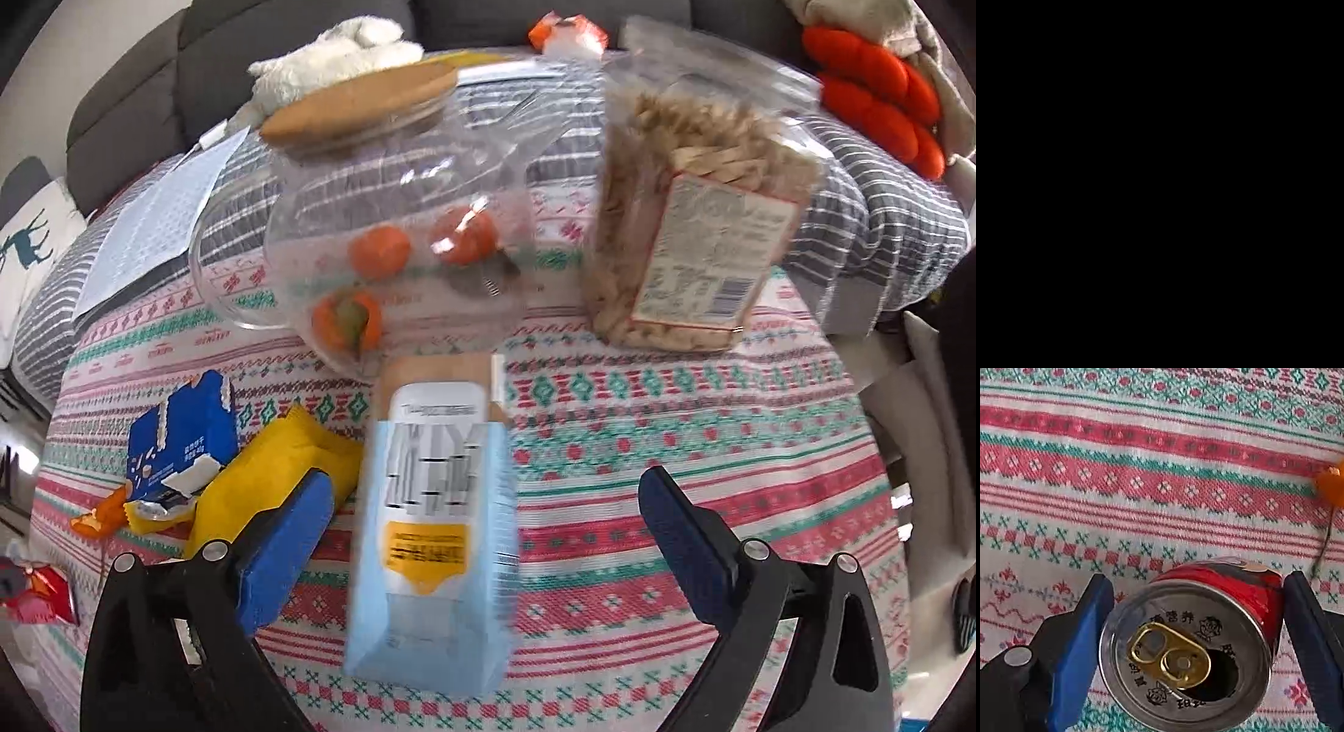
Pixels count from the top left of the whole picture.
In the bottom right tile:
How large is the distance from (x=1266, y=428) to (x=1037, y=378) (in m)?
0.147

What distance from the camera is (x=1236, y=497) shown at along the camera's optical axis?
0.651 ft

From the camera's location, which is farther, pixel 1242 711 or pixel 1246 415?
pixel 1246 415

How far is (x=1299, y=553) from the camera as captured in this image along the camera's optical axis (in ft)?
0.630

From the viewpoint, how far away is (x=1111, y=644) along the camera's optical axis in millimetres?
103

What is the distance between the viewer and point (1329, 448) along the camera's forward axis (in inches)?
8.16

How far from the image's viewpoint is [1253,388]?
21.5 cm

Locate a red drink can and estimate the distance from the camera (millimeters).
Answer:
(1188,655), 96 millimeters

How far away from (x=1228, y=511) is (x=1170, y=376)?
92 millimetres

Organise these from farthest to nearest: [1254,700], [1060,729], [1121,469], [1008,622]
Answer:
1. [1121,469]
2. [1008,622]
3. [1254,700]
4. [1060,729]

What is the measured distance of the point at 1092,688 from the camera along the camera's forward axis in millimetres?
175

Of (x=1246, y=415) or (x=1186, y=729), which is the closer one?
(x=1186, y=729)

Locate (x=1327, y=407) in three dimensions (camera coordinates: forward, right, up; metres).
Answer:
(0.213, 0.106, 0.089)

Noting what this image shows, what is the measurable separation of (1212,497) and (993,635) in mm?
136

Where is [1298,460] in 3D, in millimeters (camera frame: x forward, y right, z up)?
(205, 79, 50)

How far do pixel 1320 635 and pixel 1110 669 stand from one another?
2.21 inches

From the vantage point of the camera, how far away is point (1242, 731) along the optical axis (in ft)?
0.559

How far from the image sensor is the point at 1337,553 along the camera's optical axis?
192 mm
